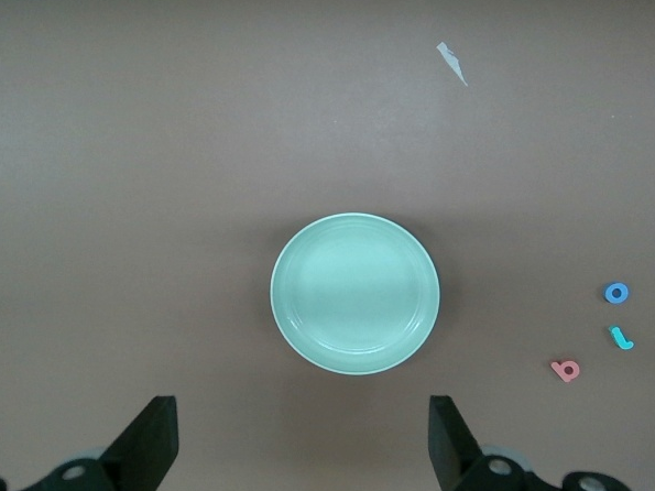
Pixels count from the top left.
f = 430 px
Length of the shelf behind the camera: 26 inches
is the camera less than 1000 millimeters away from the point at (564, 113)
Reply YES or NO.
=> YES.
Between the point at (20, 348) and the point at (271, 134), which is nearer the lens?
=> The point at (271, 134).
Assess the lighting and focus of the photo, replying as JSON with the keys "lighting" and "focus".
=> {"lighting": "soft and somewhat dim", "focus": "mostly sharp"}
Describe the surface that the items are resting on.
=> A plain, smooth grey-brown surface
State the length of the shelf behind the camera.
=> 26 inches
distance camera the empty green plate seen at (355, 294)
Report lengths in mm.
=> 523 millimeters.
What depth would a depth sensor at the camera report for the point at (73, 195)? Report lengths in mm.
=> 539 millimeters.
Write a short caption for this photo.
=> Mint plate and three small colourful shapes
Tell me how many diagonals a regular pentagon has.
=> A regular pentagon has five diagonals.
